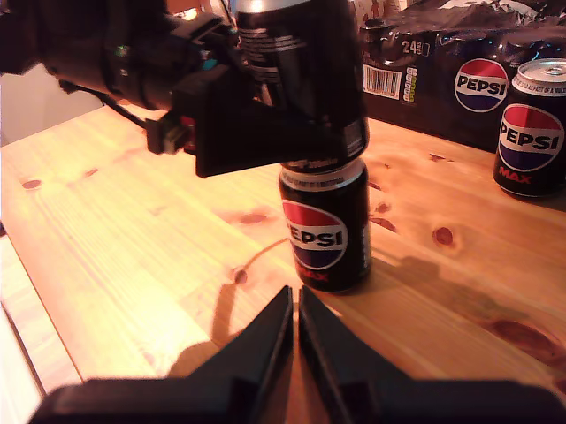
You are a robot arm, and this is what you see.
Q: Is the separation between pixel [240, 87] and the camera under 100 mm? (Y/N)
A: N.
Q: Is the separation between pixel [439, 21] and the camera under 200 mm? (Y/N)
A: N.
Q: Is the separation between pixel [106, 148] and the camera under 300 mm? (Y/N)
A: N.
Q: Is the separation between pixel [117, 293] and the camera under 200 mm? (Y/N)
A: N.
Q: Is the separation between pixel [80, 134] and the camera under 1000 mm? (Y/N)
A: Y.
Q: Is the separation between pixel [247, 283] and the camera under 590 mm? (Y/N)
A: Y.
